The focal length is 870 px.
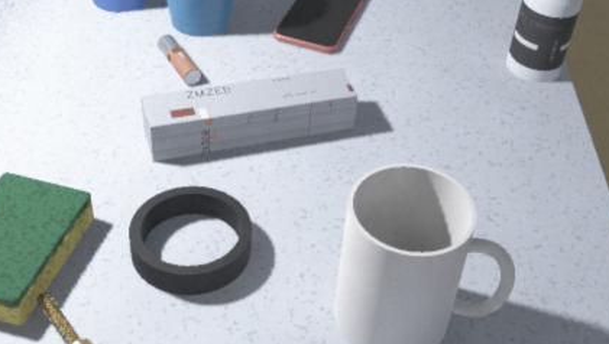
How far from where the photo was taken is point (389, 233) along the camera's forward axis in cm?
65.3

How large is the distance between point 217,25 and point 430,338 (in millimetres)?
432

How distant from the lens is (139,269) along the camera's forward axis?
0.663 meters

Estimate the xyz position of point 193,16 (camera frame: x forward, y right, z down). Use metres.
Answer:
(0.884, -0.113, -0.158)

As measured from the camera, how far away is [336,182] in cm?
75.7

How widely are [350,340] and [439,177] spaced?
135 mm

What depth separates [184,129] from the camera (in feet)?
2.454

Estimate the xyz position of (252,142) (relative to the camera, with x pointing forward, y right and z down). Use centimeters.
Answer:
(78.3, -4.6, -2.7)

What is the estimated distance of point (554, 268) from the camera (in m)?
0.698

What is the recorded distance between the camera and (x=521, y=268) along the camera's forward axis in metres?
0.696

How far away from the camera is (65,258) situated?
2.207 ft

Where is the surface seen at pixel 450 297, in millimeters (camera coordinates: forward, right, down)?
(597, 101, 87)

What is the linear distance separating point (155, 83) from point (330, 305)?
31.0 centimetres

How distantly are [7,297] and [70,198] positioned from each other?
0.100 metres

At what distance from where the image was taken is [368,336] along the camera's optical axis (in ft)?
2.008

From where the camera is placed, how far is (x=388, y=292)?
574 mm
